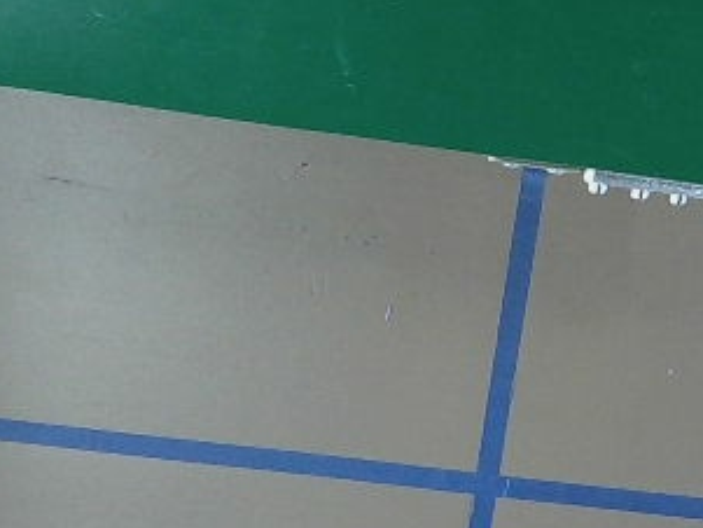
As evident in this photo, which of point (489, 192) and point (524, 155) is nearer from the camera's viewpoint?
point (524, 155)

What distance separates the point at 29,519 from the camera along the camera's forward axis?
492 millimetres

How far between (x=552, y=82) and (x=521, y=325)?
0.422ft

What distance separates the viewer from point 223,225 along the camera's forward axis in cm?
44.8

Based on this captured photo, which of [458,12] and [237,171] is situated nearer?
[458,12]

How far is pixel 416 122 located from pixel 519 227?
0.310 ft

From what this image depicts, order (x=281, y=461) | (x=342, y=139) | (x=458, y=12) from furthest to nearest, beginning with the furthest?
(x=281, y=461) > (x=342, y=139) > (x=458, y=12)

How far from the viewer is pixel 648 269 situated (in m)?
0.437

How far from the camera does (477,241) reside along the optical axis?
440mm

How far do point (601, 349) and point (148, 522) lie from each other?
21.0 cm

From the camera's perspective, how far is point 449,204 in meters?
0.437

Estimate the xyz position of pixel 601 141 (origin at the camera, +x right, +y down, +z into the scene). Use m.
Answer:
(0.084, -0.041, 0.357)

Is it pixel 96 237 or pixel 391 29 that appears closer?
pixel 391 29

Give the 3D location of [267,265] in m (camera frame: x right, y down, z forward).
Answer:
(-0.034, 0.000, 0.451)

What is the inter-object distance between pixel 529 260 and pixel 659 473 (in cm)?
11.2

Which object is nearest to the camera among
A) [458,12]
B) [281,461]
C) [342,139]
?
[458,12]

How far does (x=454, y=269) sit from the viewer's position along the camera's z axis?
0.444 metres

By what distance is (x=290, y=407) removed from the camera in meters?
0.467

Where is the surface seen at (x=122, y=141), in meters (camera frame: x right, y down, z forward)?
(-0.091, -0.049, 0.441)

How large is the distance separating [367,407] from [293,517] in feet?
0.199

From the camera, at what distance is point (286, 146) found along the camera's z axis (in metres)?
0.436

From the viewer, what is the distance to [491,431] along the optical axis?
0.462 metres

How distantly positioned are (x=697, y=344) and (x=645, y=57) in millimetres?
148
